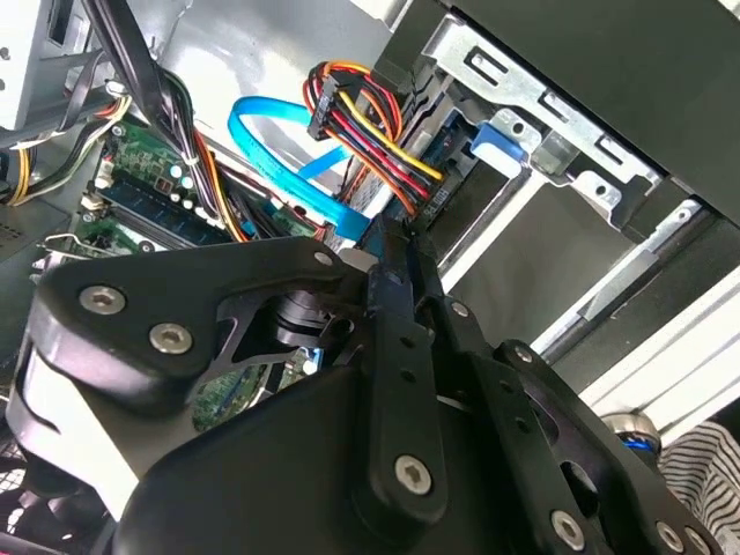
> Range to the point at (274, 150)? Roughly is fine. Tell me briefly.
Roughly 31 centimetres from the viewpoint.
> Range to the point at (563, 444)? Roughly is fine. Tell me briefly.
Roughly 10 centimetres from the viewpoint.
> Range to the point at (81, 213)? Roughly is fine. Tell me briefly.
Roughly 32 centimetres from the viewpoint.
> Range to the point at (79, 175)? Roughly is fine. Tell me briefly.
Roughly 32 centimetres from the viewpoint.
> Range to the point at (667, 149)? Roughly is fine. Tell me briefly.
Roughly 13 centimetres from the viewpoint.
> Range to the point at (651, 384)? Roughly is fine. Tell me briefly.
Roughly 40 centimetres from the viewpoint.
